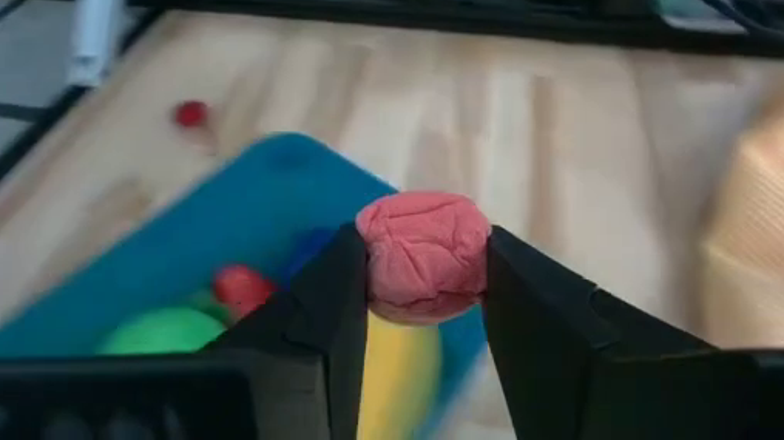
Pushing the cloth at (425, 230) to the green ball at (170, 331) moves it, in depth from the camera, farther
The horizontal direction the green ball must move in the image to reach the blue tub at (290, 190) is right.
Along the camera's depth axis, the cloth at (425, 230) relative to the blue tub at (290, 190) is closer.
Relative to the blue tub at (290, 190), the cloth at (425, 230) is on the right in the image.
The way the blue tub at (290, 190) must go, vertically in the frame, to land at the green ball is down.
